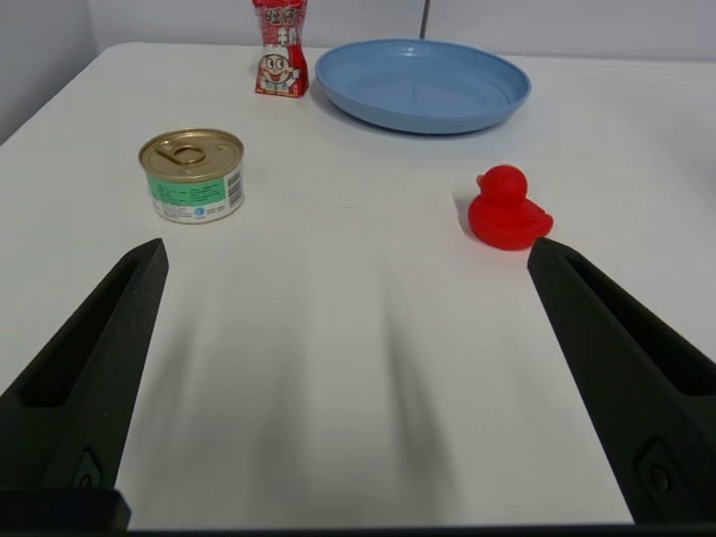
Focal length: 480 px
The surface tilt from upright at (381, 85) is 86°.
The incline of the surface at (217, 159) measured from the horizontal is 4°.
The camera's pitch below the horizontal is 41°.
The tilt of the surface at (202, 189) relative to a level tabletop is 87°.
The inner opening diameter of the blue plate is 18.6 cm.
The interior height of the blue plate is 2.3 cm.
